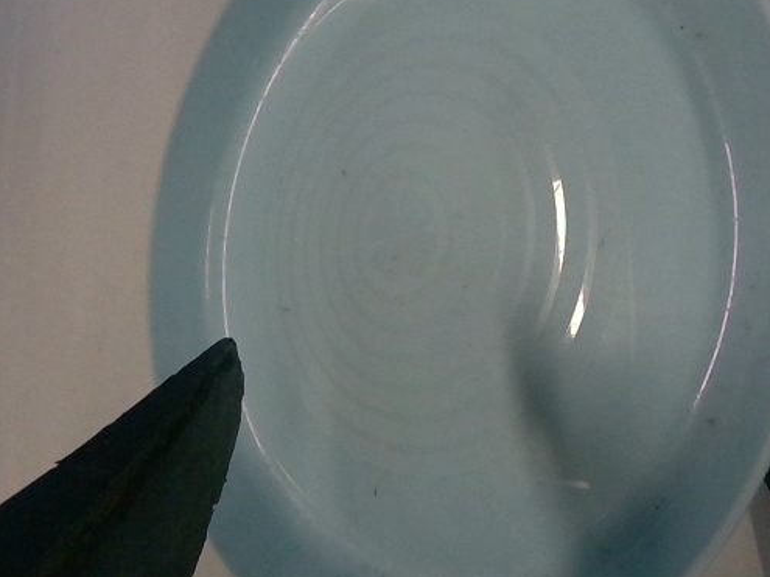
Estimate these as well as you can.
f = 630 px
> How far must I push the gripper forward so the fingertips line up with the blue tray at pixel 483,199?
About 4.1 cm along the axis.
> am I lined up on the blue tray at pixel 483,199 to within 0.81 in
Yep.
